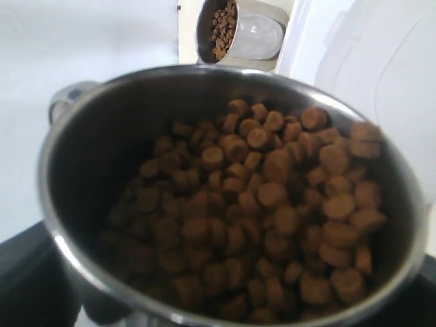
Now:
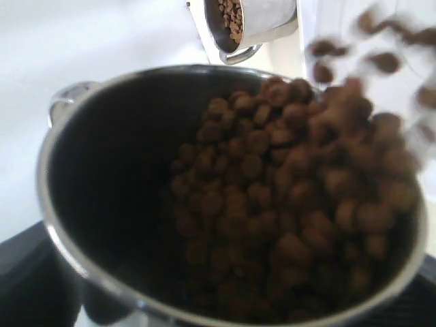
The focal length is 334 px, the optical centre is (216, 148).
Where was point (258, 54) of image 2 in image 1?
hidden
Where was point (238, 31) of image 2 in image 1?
[222, 49]
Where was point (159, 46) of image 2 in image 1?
[136, 34]
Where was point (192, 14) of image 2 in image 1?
[178, 18]
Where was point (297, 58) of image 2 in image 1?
hidden
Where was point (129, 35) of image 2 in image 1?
[110, 10]
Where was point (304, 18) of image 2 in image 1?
[282, 62]
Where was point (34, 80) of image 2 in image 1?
out of view
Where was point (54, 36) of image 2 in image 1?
out of view
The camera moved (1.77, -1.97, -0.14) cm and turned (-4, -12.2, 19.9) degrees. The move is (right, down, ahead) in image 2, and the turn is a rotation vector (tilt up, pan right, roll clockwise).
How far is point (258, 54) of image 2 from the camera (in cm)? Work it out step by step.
In image 1: hidden, so can't triangulate
Estimated depth ~ 46.6 cm
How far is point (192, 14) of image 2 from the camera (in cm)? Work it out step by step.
In image 1: (178, 18)
Lens distortion: small
Corrected for the turn = (178, 18) rotated by (4, 12.2, -19.9) degrees = (201, 2)
Disparity in y = 2 - 14 = -12 px
Pixels from centre = 2 - 148 = -146 px
Depth = (focal length * move down - pixels from centre * move ahead) / disparity = (334 * (-1.97) - (-146) * (-0.14)) / (-12) = (-657.98 - 20.44) / (-12) = -678.42 / (-12) = 56.5 cm
